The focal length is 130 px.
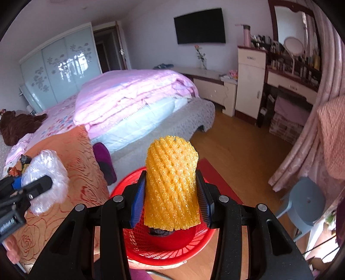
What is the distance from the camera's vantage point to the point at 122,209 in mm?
68

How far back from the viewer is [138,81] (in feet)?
2.561

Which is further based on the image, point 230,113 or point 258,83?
point 230,113

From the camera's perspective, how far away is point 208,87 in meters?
1.411

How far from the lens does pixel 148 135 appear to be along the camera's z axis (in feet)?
2.777

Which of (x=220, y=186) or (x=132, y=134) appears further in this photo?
(x=132, y=134)

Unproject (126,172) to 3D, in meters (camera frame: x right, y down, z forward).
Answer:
(-0.279, 0.193, 0.788)

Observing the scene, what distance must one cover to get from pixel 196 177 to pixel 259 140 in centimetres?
121.2

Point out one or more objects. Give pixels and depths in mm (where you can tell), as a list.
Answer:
- yellow foam fruit net (171, 185)
- wood floor (237, 155): 941 mm

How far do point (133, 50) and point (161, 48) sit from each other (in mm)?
1343

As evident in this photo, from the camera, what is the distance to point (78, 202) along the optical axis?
17.0cm

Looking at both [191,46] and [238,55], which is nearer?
[238,55]

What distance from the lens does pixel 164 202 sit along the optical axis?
0.273 ft

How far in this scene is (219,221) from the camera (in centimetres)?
6.1

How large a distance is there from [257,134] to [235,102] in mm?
412

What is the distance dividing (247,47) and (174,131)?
38.93 inches

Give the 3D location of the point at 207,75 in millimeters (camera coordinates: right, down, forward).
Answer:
(438, -800, 1414)

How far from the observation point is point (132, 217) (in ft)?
0.209
